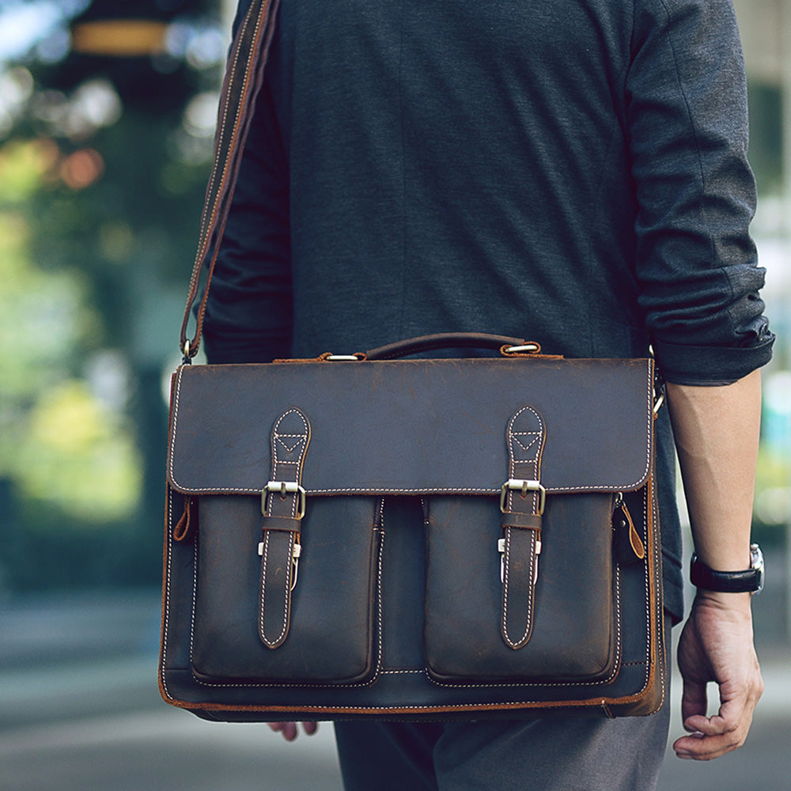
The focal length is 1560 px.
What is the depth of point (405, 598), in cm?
125.0
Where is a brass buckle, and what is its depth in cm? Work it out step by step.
Location: (523, 492)
Endpoints: (500, 490), (546, 494)
Size in pixels = √((546 - 500)² + (494 - 490)²) = 46 px
True size ≈ 3.6 cm
Depth = focal length × true size / size in pixels = 1560 × 3.6 / 46 = 122.1 cm
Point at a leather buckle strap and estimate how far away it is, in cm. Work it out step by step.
Location: (281, 524)
Endpoints: (272, 648), (293, 408)
Size in pixels = √((293 - 272)² + (648 - 408)²) = 241 px
True size ≈ 19.3 cm
Depth = focal length × true size / size in pixels = 1560 × 19.3 / 241 = 124.9 cm
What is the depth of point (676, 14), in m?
1.26
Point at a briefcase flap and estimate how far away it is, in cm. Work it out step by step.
Location: (413, 425)
Endpoints: (172, 429), (650, 421)
Size in pixels = √((650 - 172)² + (429 - 421)²) = 478 px
True size ≈ 38.8 cm
Depth = focal length × true size / size in pixels = 1560 × 38.8 / 478 = 126.6 cm
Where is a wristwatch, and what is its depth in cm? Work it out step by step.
Location: (730, 577)
Endpoints: (690, 578), (763, 573)
Size in pixels = √((763 - 690)² + (578 - 573)²) = 73 px
True size ≈ 6.2 cm
Depth = focal length × true size / size in pixels = 1560 × 6.2 / 73 = 132.5 cm
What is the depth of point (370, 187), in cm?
137.0
